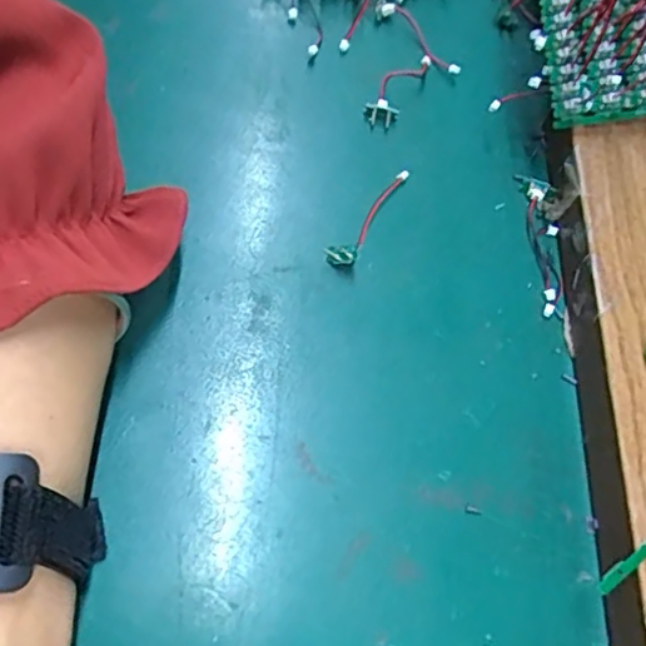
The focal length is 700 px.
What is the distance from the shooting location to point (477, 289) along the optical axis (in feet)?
1.01

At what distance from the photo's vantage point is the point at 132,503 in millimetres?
249

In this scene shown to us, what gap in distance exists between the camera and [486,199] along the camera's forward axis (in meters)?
0.33

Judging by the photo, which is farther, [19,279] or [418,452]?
[418,452]

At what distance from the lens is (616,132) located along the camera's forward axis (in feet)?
1.07

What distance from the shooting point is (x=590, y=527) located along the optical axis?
0.874 ft

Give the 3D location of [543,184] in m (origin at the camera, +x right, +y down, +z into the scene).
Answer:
(0.106, -0.066, 0.334)

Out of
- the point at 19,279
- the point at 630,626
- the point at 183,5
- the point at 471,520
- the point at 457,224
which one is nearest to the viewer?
the point at 19,279

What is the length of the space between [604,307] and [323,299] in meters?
0.11

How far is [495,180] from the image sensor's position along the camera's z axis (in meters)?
0.34

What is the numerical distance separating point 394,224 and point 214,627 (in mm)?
180

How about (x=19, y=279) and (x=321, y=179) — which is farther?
(x=321, y=179)

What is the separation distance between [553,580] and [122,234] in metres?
0.20

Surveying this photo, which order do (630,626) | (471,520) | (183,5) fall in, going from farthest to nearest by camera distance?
(183,5) → (471,520) → (630,626)

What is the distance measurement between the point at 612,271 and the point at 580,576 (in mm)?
121

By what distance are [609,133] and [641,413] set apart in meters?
0.14

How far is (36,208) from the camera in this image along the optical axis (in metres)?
0.22

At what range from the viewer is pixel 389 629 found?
9.54 inches

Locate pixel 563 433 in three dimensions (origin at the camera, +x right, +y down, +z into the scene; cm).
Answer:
(9.7, 4.4, 28.3)

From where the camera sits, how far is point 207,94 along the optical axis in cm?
34.5

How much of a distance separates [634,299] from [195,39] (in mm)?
248

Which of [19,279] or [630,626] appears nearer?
[19,279]

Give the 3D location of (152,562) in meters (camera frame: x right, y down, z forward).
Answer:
(-0.058, 0.081, 0.242)
